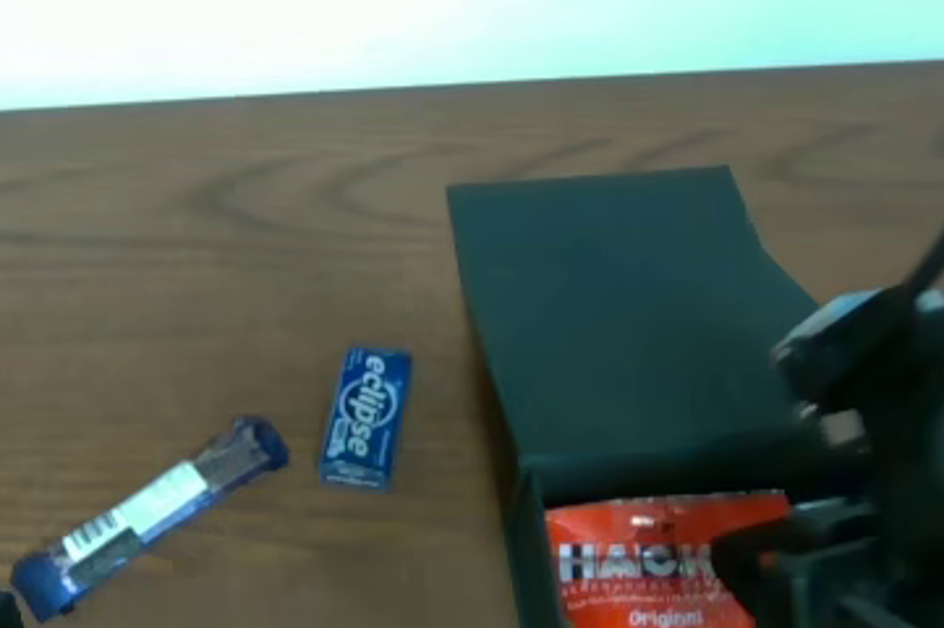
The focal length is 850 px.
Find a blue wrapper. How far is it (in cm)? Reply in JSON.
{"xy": [359, 446], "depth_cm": 45.1}
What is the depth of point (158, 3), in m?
0.585
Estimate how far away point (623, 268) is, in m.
0.539
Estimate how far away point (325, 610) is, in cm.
42.8
